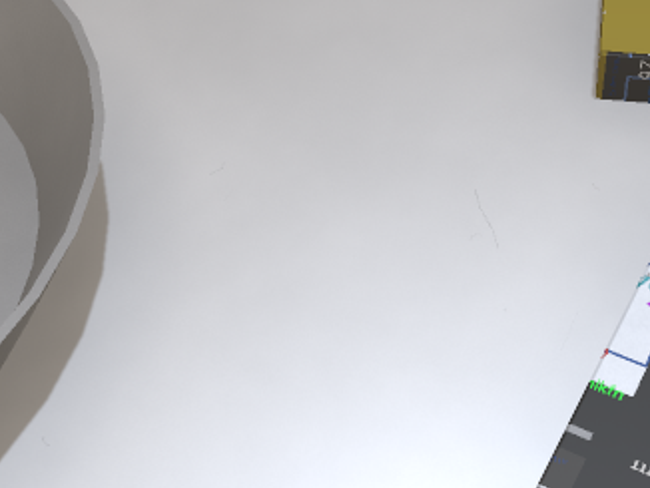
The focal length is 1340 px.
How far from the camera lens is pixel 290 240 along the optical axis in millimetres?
405

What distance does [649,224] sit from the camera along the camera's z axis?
1.308 ft

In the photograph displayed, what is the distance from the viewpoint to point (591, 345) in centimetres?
37.4

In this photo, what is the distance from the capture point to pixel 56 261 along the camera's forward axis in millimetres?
349

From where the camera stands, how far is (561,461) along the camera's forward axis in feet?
0.920
